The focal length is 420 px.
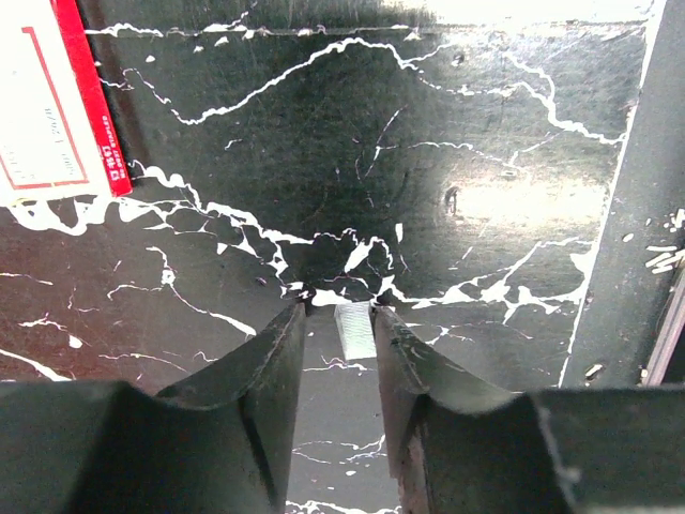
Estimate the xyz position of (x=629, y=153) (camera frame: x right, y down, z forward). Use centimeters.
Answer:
(9.2, -3.4, 13.2)

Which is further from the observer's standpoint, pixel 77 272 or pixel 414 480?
pixel 77 272

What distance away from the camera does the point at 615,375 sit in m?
0.17

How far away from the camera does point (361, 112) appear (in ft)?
0.40

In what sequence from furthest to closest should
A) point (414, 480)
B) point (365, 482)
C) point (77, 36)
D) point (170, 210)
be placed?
point (365, 482) > point (170, 210) > point (77, 36) > point (414, 480)

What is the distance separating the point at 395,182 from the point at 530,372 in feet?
0.30

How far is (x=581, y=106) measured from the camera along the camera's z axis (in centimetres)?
11.6

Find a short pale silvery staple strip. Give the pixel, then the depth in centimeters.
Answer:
[354, 329], 15.5 centimeters

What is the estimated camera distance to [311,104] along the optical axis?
0.12 m

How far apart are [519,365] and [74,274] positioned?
0.17m

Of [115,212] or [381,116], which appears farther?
[115,212]

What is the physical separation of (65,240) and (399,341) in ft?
0.42

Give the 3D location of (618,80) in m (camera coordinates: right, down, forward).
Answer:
(0.075, -0.049, 0.113)

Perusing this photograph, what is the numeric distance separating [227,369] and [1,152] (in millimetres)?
104

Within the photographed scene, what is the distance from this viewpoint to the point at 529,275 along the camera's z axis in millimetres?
140

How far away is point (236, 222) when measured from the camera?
142 mm

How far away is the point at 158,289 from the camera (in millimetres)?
157

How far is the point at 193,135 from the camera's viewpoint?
130 mm
